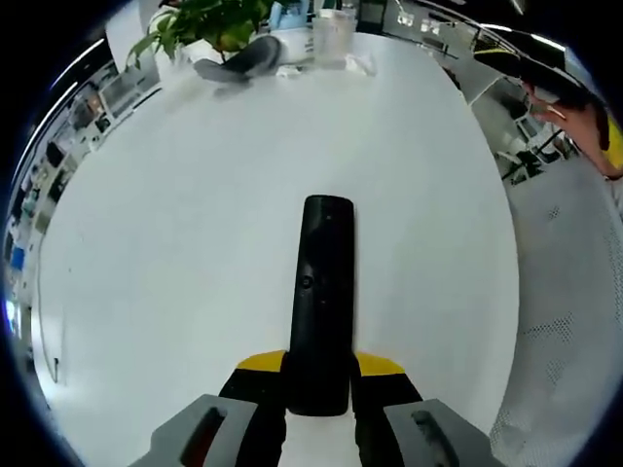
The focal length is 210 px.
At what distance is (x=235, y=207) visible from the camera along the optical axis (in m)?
0.162

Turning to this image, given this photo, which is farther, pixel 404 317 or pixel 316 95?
pixel 316 95

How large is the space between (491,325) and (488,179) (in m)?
0.178

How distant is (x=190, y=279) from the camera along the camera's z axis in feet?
0.453

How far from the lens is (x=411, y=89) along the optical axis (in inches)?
10.49

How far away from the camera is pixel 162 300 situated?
13.1 cm

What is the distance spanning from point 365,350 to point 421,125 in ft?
0.892

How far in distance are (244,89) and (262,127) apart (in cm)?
15.6

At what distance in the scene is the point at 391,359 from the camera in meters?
0.120

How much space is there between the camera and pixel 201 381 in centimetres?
10.9

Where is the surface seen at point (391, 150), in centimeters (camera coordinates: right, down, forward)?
(7.3, -10.6, 19.0)

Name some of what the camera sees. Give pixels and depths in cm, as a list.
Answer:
- long black remote control (319, 302): 11.3 cm
- white table (195, 243): 14.9 cm

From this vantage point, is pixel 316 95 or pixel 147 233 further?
pixel 316 95

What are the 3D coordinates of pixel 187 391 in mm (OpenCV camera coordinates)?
(-104, 109, 105)

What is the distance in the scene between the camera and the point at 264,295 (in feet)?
0.445

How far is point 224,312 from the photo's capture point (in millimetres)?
130

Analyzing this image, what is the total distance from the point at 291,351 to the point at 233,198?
0.439 feet

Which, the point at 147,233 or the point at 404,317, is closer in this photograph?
the point at 404,317
